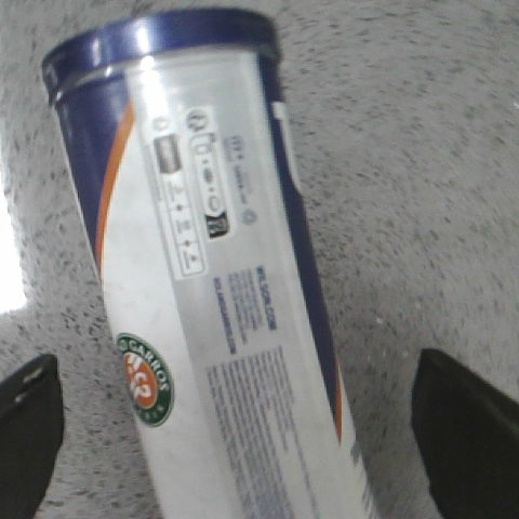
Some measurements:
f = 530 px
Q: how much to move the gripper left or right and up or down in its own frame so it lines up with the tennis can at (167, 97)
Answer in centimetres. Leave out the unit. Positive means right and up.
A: (-1.7, 6.1)
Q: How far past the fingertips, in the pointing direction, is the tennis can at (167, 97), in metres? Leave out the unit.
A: 0.010
